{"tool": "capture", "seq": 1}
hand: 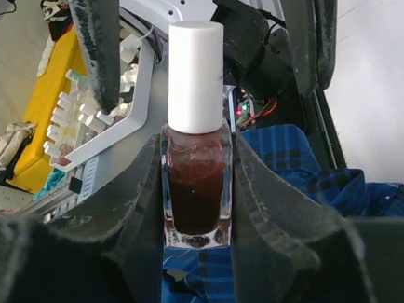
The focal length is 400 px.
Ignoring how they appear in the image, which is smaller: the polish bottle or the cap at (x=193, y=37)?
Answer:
the cap
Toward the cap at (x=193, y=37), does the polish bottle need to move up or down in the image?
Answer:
up
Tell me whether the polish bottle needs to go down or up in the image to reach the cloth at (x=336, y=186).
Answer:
down
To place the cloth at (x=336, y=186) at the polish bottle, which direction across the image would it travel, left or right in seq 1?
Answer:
left
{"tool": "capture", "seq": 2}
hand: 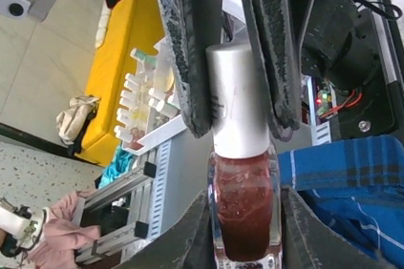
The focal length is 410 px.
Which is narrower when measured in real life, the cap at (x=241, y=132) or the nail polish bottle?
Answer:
the cap
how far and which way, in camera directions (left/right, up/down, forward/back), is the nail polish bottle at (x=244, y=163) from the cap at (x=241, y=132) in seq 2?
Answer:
0.1cm to the right, 0.8cm down and 0.2cm forward
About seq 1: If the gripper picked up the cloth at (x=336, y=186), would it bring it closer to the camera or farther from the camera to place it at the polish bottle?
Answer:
closer
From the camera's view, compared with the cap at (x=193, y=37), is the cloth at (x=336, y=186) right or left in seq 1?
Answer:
right
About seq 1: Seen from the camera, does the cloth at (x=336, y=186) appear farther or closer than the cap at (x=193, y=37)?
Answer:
farther
